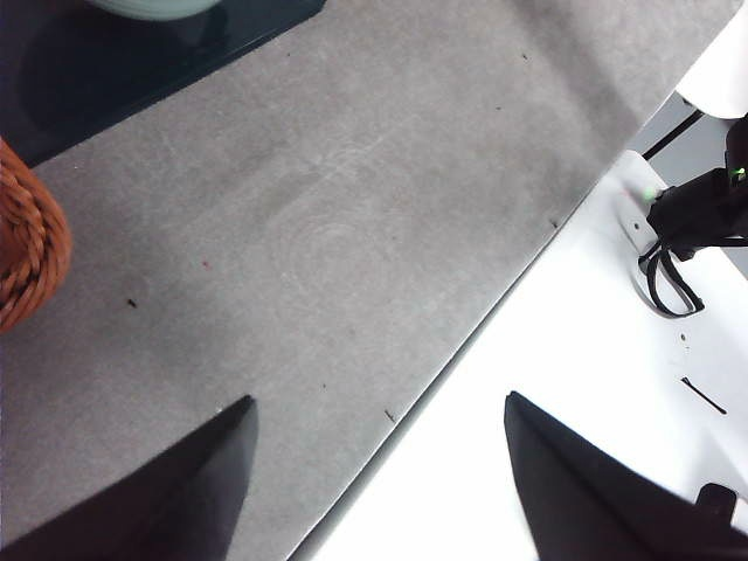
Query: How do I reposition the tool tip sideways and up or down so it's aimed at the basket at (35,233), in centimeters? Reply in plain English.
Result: 13.7 cm left and 1.5 cm up, roughly.
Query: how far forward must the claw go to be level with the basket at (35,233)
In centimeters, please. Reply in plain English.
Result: 9.8 cm or so.
